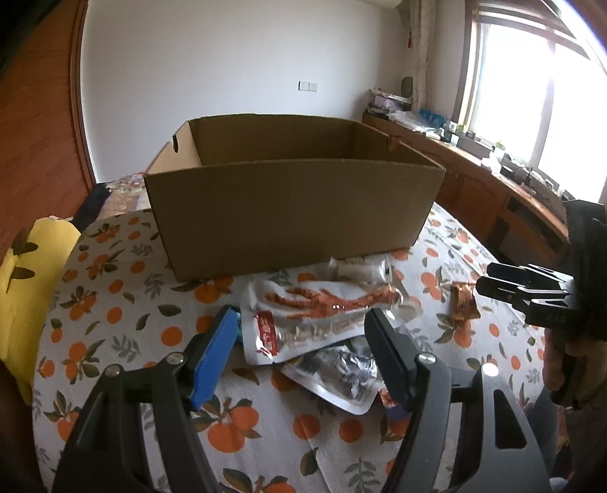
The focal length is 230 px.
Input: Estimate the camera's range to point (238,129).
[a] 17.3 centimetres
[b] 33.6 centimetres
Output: b
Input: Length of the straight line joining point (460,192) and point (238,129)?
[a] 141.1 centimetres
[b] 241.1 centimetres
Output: a
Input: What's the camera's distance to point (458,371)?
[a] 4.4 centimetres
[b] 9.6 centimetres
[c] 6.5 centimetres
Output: c
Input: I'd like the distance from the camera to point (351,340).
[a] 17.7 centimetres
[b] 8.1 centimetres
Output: a
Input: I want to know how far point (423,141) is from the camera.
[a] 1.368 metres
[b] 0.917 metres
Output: a
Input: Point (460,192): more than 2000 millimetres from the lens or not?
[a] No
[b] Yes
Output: a
